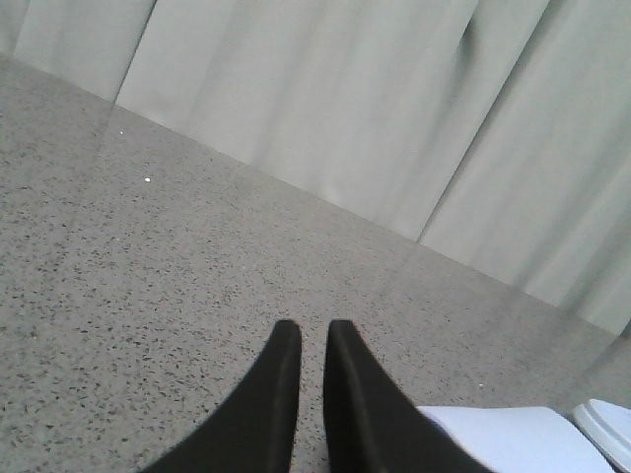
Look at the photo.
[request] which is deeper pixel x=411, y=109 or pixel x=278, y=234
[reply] pixel x=411, y=109
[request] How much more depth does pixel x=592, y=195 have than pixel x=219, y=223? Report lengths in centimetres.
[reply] about 27.1 centimetres
